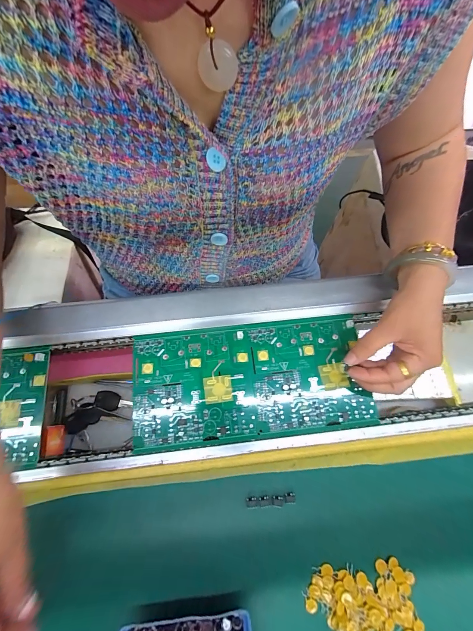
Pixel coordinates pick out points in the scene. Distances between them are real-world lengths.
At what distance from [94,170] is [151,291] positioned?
0.192 meters

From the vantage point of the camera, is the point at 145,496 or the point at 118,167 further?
the point at 145,496

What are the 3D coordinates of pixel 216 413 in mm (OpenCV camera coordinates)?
(-22, 105, 286)

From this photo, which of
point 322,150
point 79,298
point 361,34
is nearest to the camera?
point 361,34

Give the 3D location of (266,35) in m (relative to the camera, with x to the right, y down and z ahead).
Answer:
(0.018, -0.170, 0.162)

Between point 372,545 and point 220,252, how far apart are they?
12.47 inches

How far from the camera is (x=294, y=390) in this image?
293 millimetres

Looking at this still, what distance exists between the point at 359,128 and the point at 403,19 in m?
0.064

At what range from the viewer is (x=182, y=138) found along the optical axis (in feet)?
0.639

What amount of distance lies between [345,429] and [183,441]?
0.559 feet

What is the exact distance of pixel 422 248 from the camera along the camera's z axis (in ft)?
0.873

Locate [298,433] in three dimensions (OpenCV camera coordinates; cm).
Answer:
(6.5, 12.4, 28.0)

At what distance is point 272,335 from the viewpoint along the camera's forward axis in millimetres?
315

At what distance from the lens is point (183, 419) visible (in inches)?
11.14

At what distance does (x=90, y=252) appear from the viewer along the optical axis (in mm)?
658

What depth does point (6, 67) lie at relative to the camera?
148 mm

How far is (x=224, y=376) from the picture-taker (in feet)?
0.980

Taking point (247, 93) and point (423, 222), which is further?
point (423, 222)

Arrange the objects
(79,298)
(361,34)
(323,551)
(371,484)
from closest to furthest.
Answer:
(361,34)
(323,551)
(371,484)
(79,298)

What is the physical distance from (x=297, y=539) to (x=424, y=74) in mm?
419

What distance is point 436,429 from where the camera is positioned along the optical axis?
27.6 cm

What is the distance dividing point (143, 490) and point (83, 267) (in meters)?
0.532

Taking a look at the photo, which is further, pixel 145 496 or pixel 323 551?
pixel 145 496
